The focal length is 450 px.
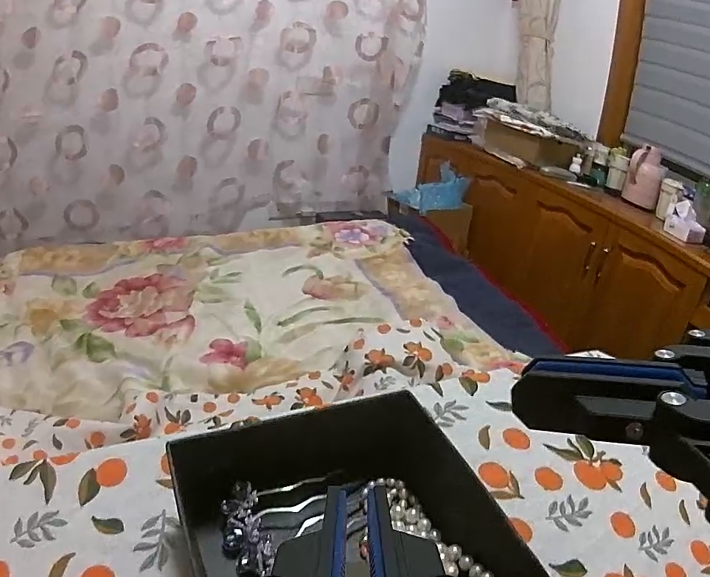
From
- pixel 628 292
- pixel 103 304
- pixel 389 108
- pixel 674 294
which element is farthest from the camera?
pixel 389 108

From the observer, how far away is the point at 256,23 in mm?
1660

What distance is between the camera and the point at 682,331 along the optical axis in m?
1.083

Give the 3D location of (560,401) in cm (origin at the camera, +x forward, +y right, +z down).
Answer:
(11.9, 6.0, 3.1)

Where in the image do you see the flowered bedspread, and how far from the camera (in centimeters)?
(181, 322), 88.9 centimeters

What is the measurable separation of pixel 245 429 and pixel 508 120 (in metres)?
1.749

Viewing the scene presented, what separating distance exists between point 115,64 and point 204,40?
36.9 cm

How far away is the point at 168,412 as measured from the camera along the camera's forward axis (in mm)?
618

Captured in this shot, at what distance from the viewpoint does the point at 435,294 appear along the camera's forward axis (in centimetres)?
108.3

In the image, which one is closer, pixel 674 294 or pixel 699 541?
pixel 699 541

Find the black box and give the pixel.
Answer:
[284, 436]

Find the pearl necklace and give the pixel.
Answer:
(454, 554)

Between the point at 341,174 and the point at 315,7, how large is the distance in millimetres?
816

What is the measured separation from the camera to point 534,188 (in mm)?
1609

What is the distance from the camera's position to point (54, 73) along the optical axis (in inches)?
54.23

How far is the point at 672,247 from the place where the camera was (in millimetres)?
1102

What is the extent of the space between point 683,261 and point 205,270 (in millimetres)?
1327

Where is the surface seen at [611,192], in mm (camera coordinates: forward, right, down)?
(1552, 984, -422)

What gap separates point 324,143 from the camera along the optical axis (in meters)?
2.014

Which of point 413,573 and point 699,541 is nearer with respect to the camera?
point 413,573
